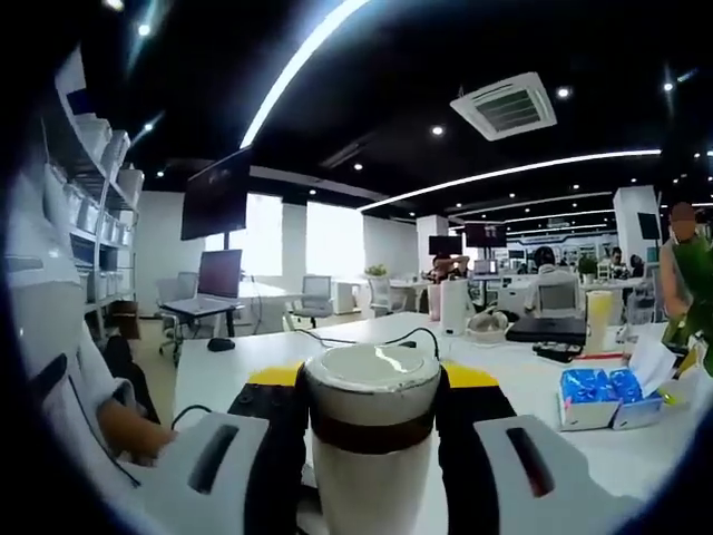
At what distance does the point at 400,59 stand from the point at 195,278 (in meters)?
3.230

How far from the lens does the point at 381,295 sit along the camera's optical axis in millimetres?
3766

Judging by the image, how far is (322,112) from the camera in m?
2.543

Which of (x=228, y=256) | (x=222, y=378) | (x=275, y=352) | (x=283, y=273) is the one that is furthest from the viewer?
(x=283, y=273)

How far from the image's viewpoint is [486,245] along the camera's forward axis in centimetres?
290.4

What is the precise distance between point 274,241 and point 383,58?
400.7cm

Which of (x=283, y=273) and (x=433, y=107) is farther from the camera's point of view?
(x=283, y=273)

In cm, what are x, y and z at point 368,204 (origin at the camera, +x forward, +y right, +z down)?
(608.6, -3.4, -144.5)

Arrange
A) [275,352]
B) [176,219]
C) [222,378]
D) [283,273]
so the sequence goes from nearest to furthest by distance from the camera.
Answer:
[222,378], [275,352], [176,219], [283,273]

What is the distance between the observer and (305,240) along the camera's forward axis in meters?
5.226

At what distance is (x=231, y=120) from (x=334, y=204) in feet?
11.953

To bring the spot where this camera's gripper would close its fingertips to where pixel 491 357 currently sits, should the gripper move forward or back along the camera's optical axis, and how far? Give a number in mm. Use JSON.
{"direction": "forward", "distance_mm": 440}

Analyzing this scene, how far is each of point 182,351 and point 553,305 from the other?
2.457 meters

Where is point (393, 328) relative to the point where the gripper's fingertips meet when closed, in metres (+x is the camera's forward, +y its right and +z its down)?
(0.866, 0.095, 0.246)

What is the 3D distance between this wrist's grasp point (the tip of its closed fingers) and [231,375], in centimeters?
53.9

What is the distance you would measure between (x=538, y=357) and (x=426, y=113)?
2.955 m

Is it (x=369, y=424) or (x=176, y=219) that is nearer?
(x=369, y=424)

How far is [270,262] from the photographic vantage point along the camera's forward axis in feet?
14.996

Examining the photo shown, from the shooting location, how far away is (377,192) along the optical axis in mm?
5285

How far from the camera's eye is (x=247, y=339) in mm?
760

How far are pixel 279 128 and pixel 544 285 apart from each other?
3.726 meters

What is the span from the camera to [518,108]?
1.696 metres

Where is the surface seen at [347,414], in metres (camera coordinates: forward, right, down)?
(0.075, -0.009, 0.059)

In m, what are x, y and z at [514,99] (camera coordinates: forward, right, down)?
(1.589, 1.433, -1.582)

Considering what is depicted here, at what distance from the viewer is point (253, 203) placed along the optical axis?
4.406 m

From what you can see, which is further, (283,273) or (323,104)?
(283,273)

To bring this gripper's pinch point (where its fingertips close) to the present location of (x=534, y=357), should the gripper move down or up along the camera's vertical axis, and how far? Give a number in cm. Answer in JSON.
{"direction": "down", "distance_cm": 22.1}
